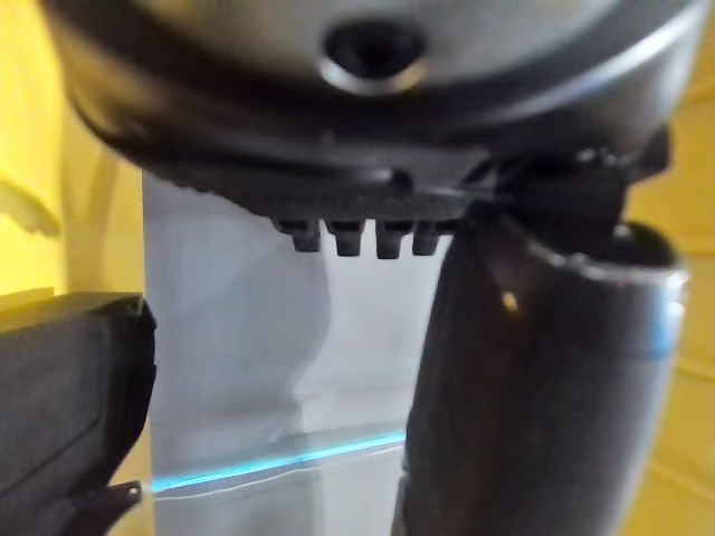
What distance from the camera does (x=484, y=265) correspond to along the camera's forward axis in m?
0.058

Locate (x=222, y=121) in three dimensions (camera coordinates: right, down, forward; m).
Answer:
(-0.022, -0.024, 0.049)

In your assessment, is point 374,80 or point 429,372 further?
point 429,372

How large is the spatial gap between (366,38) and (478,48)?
0.049 feet

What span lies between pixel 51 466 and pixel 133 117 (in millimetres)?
194

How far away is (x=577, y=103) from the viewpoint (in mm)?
45

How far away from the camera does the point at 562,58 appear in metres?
0.043

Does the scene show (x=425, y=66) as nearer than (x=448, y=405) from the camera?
Yes

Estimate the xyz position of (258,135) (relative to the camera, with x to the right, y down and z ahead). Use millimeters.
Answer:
(-17, -23, 51)

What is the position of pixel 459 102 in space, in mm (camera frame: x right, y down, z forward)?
(12, -25, 46)

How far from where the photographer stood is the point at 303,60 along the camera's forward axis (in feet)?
0.149

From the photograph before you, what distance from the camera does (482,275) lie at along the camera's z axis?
0.058 metres

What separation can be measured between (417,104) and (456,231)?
1.08 inches

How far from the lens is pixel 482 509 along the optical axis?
0.203 ft

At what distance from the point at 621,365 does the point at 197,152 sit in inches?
2.84

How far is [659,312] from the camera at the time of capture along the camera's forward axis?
4.6cm

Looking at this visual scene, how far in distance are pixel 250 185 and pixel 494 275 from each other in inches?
1.78

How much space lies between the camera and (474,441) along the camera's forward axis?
61mm

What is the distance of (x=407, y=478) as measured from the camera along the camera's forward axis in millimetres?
83

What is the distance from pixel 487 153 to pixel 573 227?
0.73 inches
